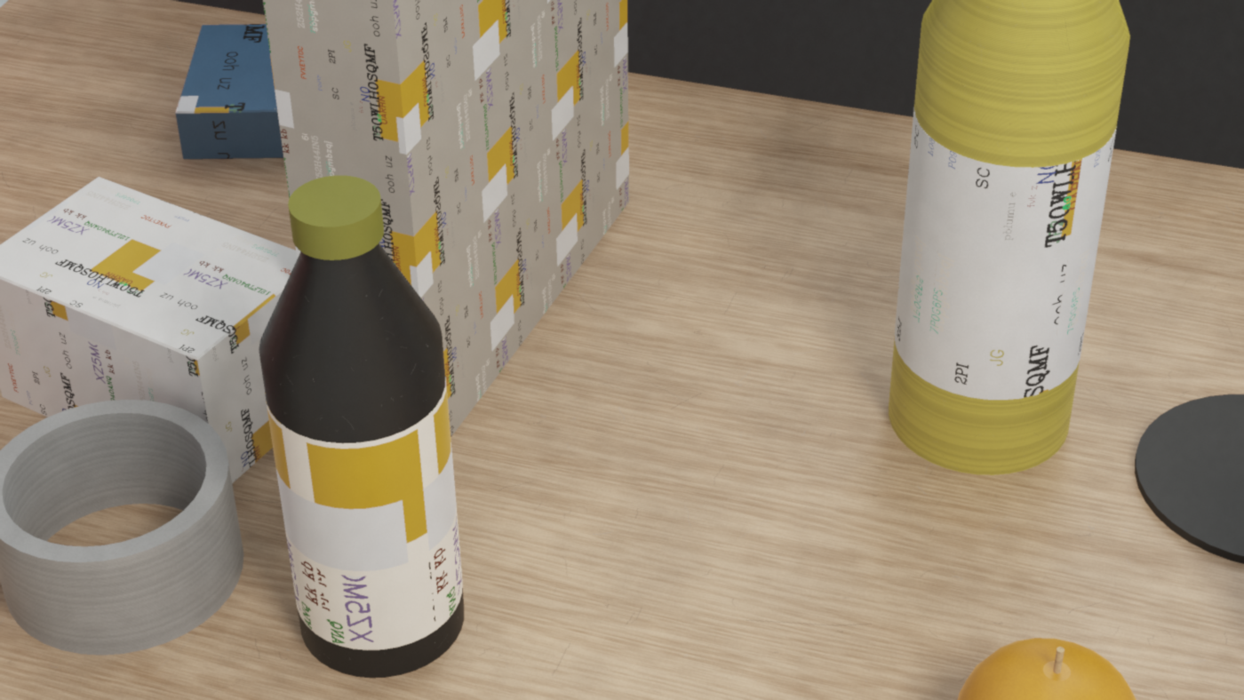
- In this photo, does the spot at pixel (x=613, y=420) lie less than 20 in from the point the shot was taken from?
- No.
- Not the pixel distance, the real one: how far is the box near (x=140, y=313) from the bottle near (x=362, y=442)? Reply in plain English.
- 6.8 in
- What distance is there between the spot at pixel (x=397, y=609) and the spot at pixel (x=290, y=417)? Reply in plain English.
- Straight line: 3.6 in.
